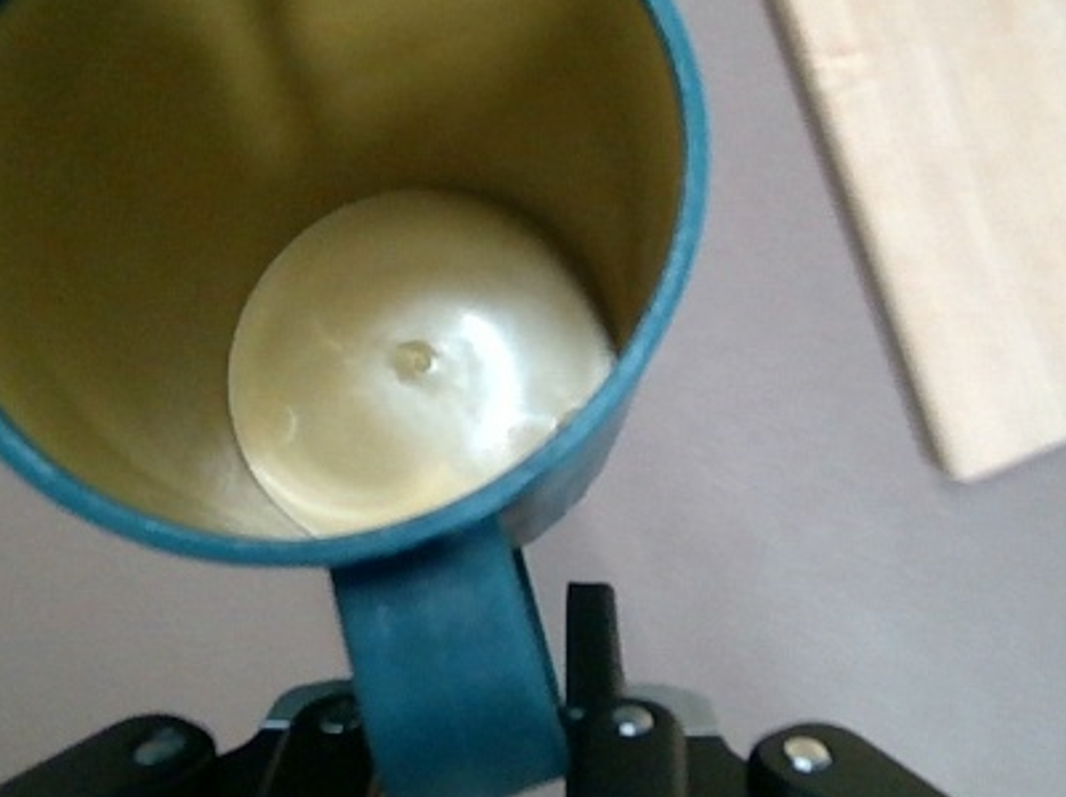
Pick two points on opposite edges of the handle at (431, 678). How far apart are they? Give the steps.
True span ≈ 1.9 cm
Edge pixels: (359, 698), (546, 647)
Span in the image = √((546 − 359)² + (698 − 647)²) = 194 px
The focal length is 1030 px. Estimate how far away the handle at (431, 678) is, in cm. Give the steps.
Depth = focal length × true span / span in the image = 1030 × 1.9 / 194 = 10.1 cm
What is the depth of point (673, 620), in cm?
35.5
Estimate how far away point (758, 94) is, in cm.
34.4
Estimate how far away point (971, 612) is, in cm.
36.3
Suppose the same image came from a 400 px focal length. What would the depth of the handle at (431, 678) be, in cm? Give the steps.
Depth = focal length × true span / span in the image = 400 × 1.9 / 194 = 3.9 cm
